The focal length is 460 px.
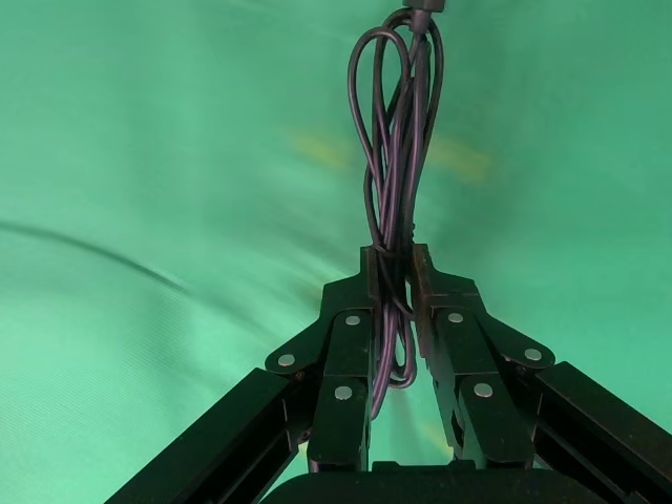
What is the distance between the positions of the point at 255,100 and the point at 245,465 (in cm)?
14.3

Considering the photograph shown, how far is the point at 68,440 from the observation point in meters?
0.21

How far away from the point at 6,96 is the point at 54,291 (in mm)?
77

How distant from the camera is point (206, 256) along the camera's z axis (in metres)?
0.20

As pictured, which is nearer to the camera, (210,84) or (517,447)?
(517,447)

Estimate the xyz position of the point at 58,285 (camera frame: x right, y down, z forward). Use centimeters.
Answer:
(-11.4, 1.4, 19.6)

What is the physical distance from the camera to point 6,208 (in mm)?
186

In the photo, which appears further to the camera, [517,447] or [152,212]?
[152,212]

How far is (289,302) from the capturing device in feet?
0.68

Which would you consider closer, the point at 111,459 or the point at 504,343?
the point at 504,343

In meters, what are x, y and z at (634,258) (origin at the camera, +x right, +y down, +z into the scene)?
(0.151, 0.003, 0.221)

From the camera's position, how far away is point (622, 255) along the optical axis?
0.22 m

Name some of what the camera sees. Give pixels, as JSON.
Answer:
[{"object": "thin looped black cord", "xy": [397, 137]}]

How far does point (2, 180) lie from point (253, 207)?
95 mm

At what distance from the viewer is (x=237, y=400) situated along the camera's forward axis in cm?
8.9

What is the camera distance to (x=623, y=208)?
0.702ft

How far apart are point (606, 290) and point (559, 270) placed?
3.1 cm

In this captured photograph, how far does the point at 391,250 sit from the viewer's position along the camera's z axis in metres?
0.15
